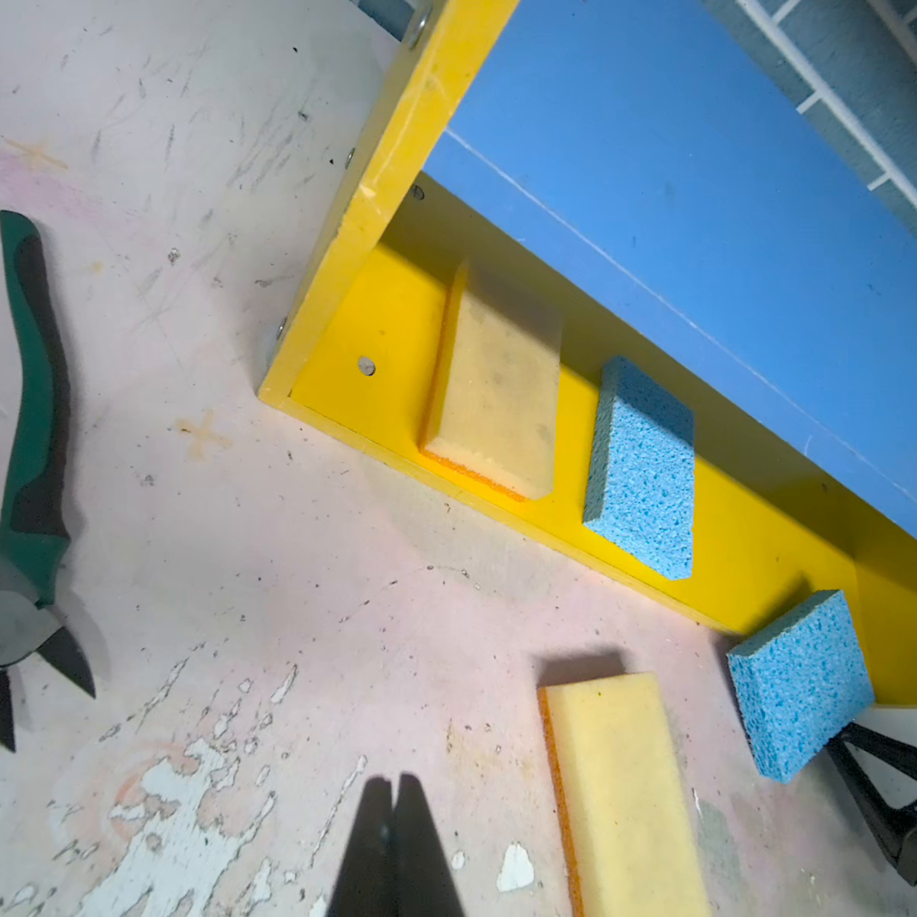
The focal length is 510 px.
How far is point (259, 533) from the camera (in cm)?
22.4
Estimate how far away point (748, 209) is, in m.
0.190
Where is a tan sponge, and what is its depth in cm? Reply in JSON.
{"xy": [495, 396], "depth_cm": 26.1}
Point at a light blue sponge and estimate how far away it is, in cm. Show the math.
Position in the image: (638, 468)
Opposite edges: (637, 559), (643, 373)
Span in pixels = √((643 − 637)² + (559 − 373)²) = 186 px
True span ≈ 12.1 cm
Depth = focal length × true span ÷ span in pixels = 510 × 12.1 ÷ 186 = 33.2 cm
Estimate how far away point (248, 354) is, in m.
0.244
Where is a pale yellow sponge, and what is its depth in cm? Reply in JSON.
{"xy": [619, 794], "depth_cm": 24.8}
